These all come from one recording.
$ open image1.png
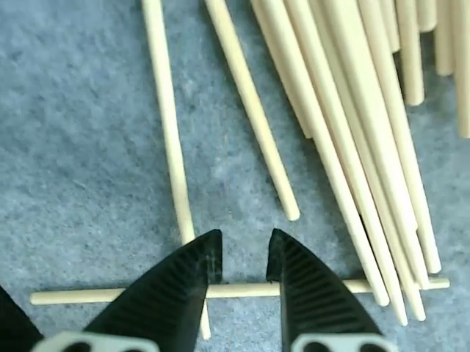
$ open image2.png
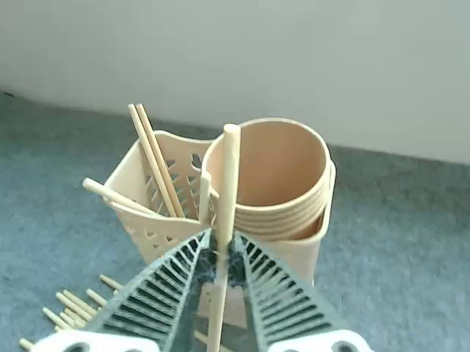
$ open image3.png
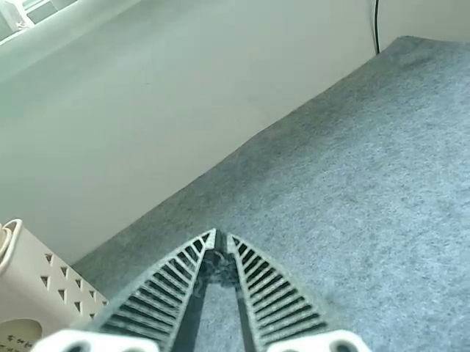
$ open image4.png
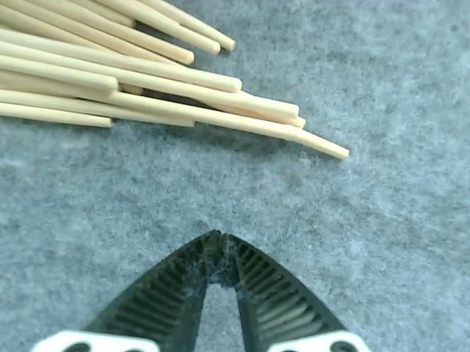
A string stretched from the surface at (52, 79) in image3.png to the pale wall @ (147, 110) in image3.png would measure 4.5 inches.
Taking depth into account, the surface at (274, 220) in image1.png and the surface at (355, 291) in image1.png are 2.1 inches apart.
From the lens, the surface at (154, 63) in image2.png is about 18.5 inches away.
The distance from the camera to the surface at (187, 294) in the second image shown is 3.7 inches.
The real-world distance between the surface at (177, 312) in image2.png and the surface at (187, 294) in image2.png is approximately 0.3 inches.
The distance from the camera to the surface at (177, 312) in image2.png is 3.5 inches.
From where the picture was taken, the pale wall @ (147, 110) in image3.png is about 17.7 inches away.
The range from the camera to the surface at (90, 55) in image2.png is 19.5 inches.
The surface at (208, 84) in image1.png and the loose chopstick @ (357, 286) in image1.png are 4.3 inches apart.
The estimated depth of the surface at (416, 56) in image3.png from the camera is 19.3 inches.
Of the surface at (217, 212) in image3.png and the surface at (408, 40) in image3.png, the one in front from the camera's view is the surface at (217, 212) in image3.png.
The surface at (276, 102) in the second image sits 17.7 inches from the camera.
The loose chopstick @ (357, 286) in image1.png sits 5.9 inches from the camera.
